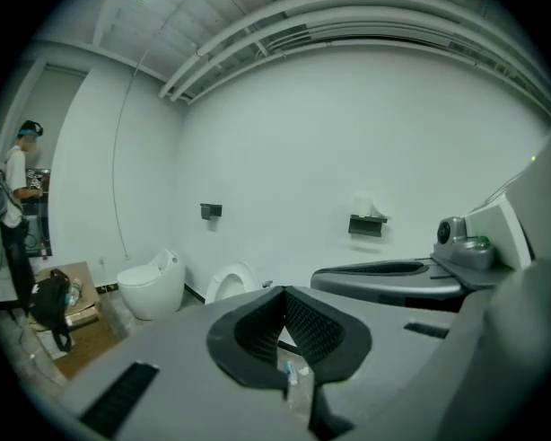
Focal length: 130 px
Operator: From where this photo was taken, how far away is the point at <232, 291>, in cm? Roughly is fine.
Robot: 66 centimetres
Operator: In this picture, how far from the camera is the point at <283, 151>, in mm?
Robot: 852 millimetres
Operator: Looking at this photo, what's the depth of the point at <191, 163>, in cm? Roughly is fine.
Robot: 138 centimetres
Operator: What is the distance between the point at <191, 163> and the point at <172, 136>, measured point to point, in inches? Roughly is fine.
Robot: 30 inches
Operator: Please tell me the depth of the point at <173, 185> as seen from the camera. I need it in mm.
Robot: 1607 millimetres
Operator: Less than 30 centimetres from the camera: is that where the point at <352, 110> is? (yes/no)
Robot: no
